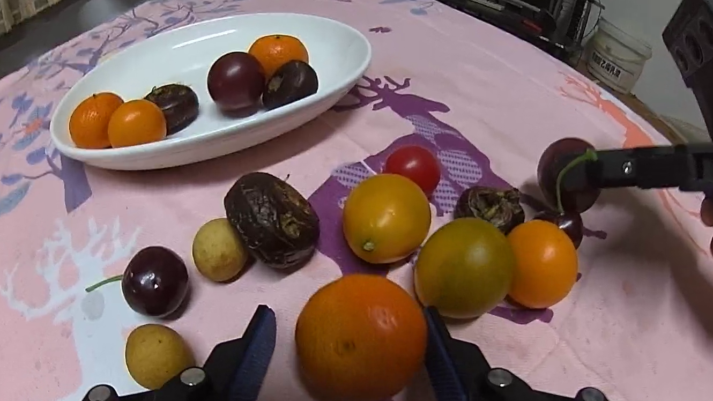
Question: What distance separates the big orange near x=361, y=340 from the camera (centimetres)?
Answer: The depth is 9.1 centimetres.

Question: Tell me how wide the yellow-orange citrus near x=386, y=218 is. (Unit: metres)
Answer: Just about 0.037 metres.

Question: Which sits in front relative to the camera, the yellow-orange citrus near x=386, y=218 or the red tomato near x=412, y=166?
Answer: the yellow-orange citrus

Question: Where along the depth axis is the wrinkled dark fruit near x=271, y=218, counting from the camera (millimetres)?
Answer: Depth: 119 millimetres.

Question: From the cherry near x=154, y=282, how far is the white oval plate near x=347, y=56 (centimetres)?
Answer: 21.9 centimetres

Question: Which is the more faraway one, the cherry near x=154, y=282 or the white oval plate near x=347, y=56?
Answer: The white oval plate is the farther one.

